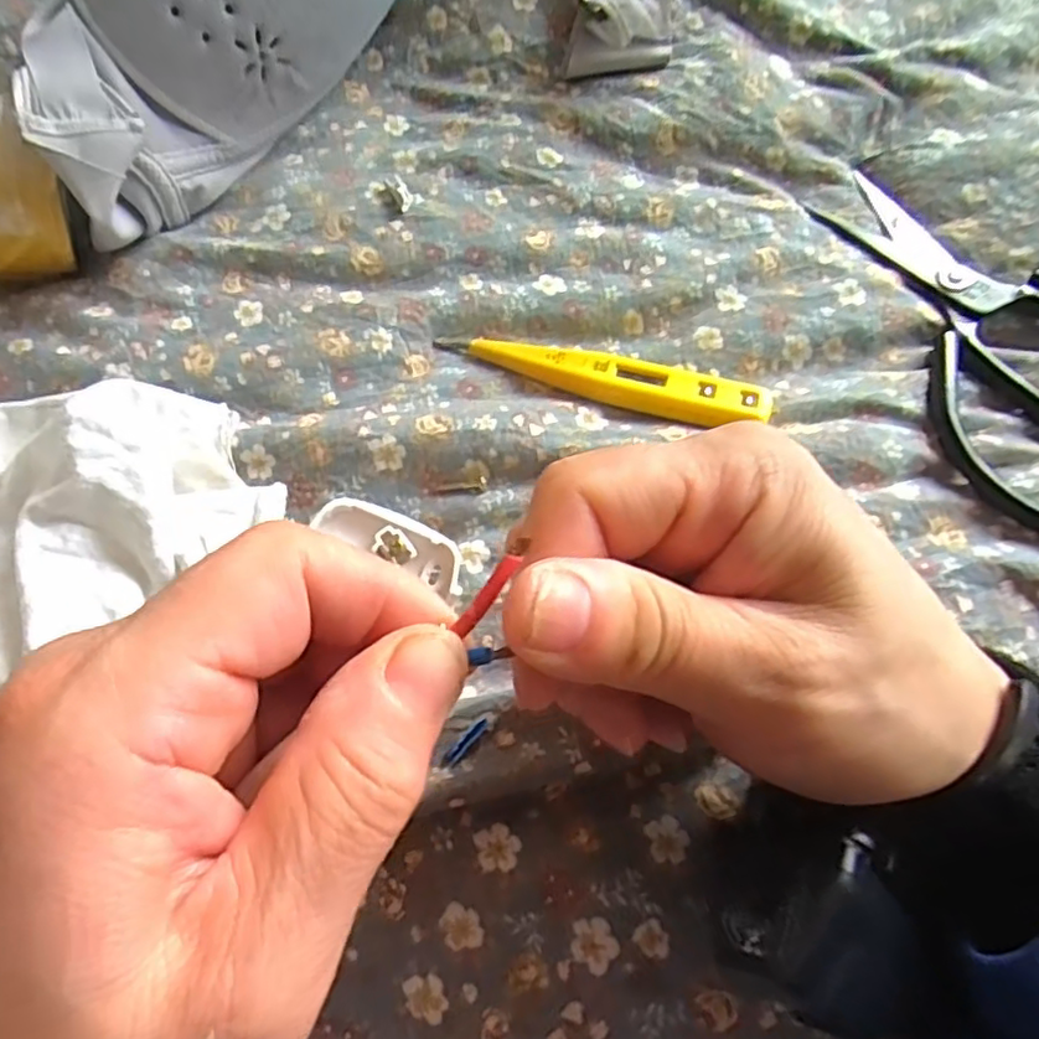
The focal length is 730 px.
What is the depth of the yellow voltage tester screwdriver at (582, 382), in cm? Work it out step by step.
Opposite edges: (436, 340), (770, 416)
True size across the line of sight ≈ 12.7 cm
Size in the image = √((770 − 436)² + (416 − 340)²) = 343 px
Distance from the camera = focal length × true size ÷ size in the image = 730 × 12.7 ÷ 343 = 27.0 cm
